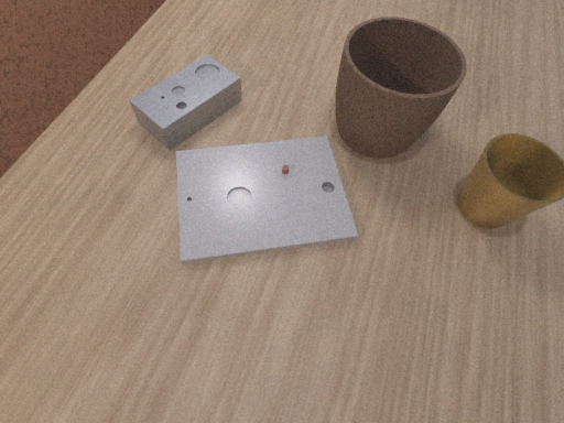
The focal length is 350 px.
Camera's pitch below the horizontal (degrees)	61
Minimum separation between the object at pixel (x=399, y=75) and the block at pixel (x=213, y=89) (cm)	11.8
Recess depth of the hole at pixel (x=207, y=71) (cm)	0.4
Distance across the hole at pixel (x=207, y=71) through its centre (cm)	3.1
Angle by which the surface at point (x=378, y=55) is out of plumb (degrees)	4
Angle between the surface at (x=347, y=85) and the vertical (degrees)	2
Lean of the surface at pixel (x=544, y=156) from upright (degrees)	10
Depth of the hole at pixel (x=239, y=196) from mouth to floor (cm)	0.4
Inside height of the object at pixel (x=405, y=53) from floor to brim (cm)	10.3
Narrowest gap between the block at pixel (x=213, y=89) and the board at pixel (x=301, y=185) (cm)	1.2
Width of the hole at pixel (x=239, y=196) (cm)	2.7
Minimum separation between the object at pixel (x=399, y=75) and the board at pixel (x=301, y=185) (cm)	1.6
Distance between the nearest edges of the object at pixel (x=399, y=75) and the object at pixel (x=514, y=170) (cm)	5.6
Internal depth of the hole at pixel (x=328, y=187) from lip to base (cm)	0.9
